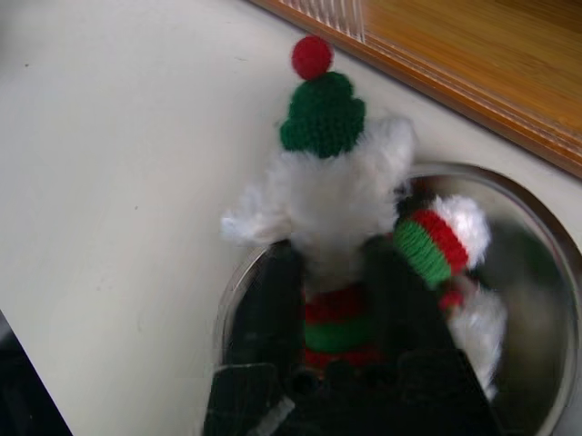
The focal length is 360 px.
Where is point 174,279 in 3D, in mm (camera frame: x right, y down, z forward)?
(-61, 33, 191)

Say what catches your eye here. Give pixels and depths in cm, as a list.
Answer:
- toy (337,192): 9.6 cm
- metal bowl (536,227): 14.1 cm

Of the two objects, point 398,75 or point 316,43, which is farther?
point 398,75

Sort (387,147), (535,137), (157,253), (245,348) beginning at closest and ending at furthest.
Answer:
(245,348)
(387,147)
(535,137)
(157,253)

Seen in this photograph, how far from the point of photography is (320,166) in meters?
0.097

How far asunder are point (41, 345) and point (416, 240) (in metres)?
0.215

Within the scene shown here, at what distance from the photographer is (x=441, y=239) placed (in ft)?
0.395

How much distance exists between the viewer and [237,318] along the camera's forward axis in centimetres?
7.5

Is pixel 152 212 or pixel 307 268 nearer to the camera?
pixel 307 268

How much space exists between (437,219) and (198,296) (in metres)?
0.122

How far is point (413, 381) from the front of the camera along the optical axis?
0.061 metres

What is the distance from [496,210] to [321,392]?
0.125 metres

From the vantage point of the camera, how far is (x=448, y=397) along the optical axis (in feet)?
0.190

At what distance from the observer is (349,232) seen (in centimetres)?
9.9

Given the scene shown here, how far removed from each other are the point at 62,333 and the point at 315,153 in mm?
190

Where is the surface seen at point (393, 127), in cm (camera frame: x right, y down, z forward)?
(3.0, -2.5, 10.1)

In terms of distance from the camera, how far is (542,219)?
141 millimetres

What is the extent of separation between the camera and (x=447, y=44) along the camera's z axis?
17.4 cm
